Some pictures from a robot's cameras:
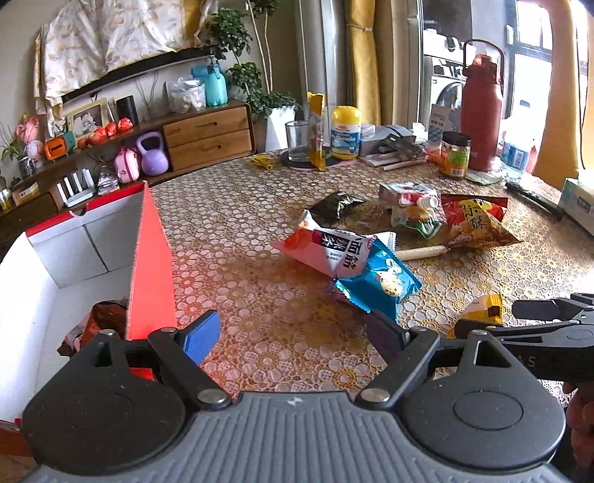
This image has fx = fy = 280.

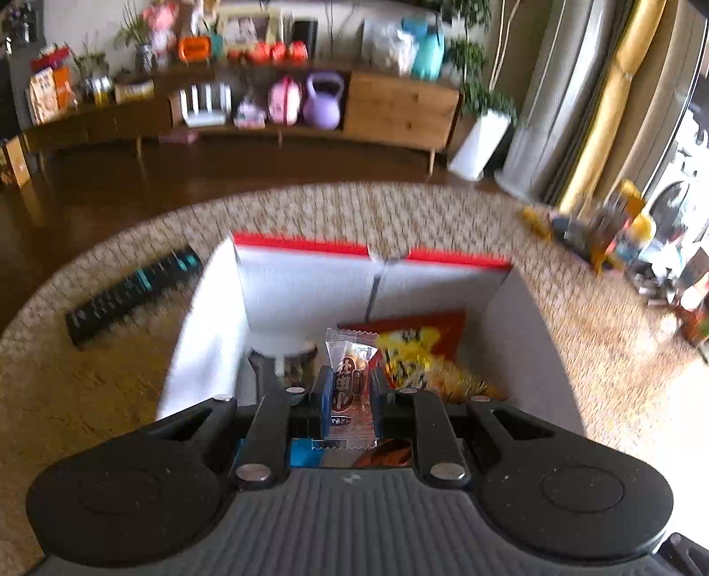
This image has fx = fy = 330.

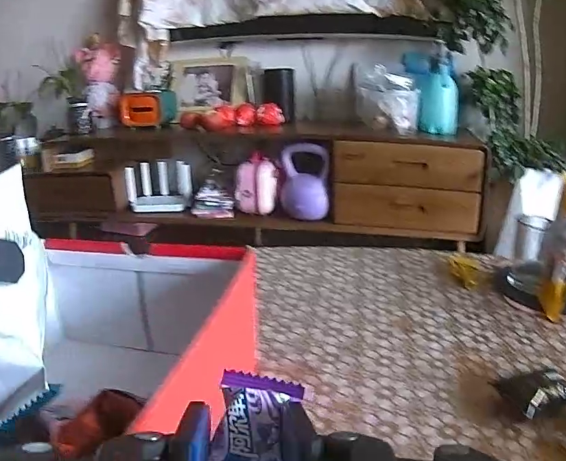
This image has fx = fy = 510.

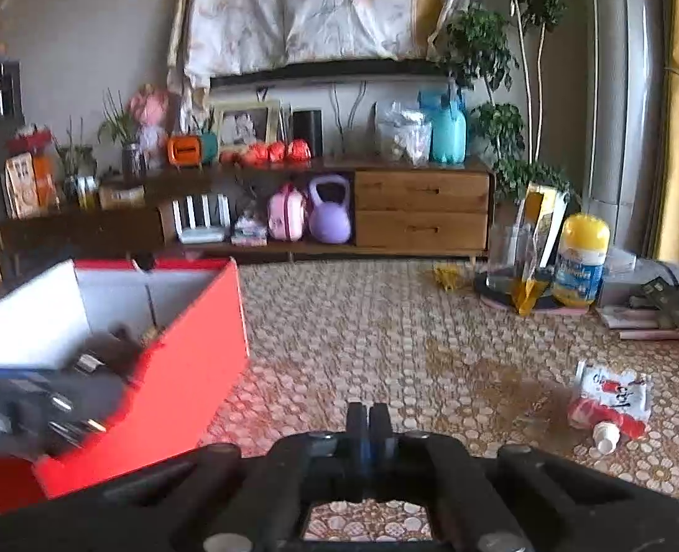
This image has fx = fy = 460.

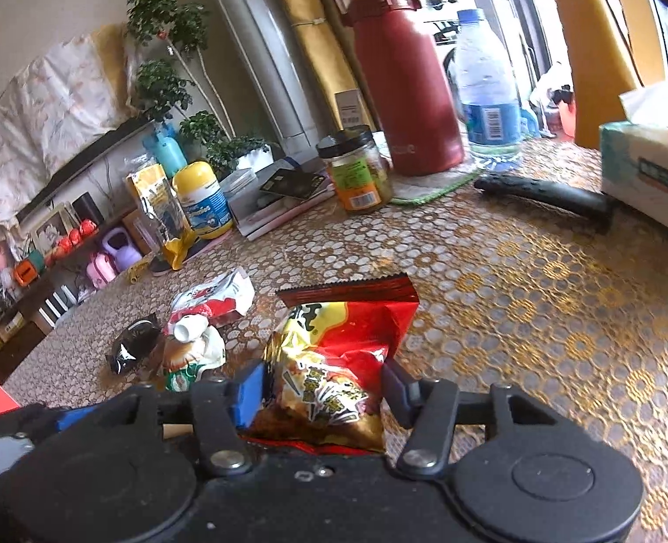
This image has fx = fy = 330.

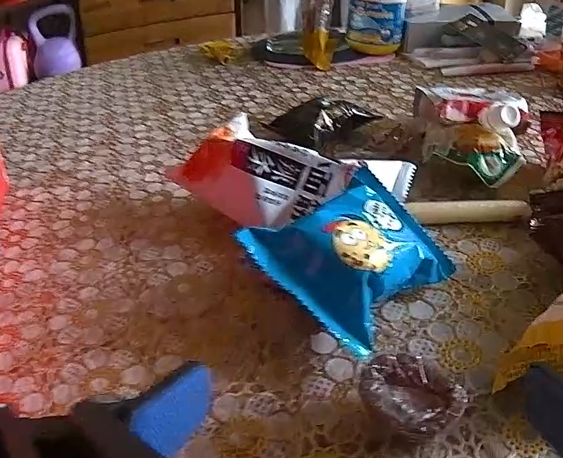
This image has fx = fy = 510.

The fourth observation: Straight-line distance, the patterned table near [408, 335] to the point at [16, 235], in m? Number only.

2.299

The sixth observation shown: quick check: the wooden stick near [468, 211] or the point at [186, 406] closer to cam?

point at [186, 406]

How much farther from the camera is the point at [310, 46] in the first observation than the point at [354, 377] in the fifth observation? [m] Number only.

1.159

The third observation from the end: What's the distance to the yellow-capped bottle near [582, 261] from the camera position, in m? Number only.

0.473

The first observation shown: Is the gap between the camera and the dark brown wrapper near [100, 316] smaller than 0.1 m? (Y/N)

N

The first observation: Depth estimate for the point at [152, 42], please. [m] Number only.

1.084

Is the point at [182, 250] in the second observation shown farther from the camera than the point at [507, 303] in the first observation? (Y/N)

Y

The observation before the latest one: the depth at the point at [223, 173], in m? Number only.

1.395

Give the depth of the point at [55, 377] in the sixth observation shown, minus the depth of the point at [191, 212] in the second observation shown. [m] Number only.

-0.166

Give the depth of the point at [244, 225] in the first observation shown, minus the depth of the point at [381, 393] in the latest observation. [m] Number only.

0.221

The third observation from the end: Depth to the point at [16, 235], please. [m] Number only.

1.954

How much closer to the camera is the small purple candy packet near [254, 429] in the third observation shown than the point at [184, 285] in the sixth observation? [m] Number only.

0.114

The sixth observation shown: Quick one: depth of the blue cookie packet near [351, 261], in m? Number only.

0.184

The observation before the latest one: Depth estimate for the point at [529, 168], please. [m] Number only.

0.302

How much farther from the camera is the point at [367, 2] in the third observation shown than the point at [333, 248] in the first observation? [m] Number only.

1.346

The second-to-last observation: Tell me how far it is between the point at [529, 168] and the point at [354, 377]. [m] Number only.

0.317

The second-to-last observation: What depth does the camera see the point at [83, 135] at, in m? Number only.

1.155

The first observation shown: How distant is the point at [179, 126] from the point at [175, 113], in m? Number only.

0.167

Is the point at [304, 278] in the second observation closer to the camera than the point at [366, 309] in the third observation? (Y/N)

Y

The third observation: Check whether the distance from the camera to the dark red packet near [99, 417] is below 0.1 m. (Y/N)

N

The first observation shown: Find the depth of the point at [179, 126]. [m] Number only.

1.302

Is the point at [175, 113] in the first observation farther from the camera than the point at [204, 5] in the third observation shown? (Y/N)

N

